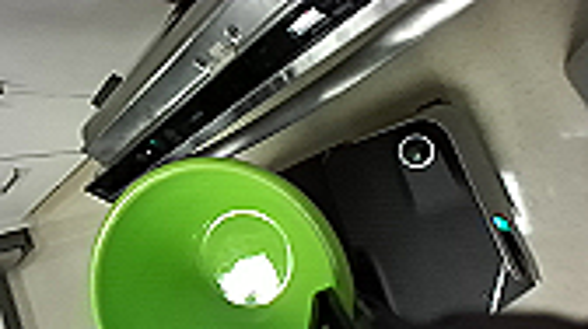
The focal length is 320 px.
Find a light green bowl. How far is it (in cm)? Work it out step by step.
Position in the image: (180, 257)
Opposite edges: (96, 243), (337, 243)
Apparent size = 337 - 96 = 241 px
True size ≈ 14.1 cm
Depth = focal length × true size / apparent size = 320 × 14.1 / 241 = 18.7 cm
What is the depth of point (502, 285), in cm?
44.9
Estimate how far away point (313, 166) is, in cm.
66.9
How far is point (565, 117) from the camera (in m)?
0.621
